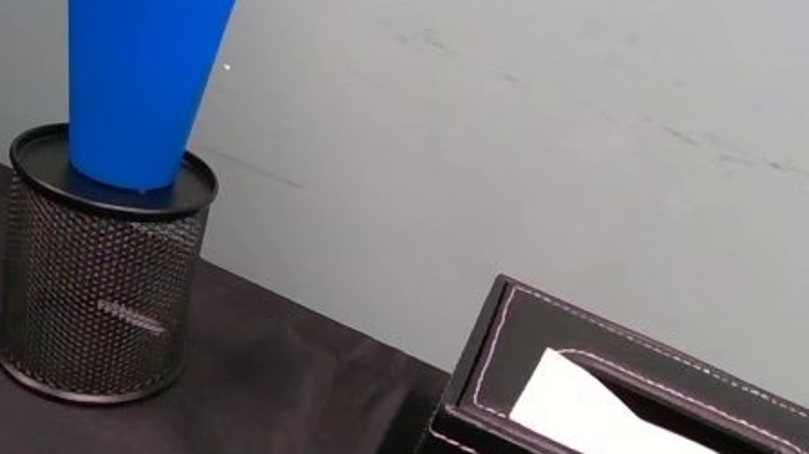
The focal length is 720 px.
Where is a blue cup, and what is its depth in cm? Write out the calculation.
Location: (147, 17)
Edge pixels: (69, 50), (202, 94)
Size in the image = sqrt((202 - 69)^2 + (94 - 50)^2) = 140 px
Real size: about 5.1 cm
Distance from the camera = focal length * real size / size in the image = 720 * 5.1 / 140 = 26.2 cm
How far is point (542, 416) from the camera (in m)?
0.235
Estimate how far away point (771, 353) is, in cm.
65.3
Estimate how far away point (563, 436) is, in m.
0.229
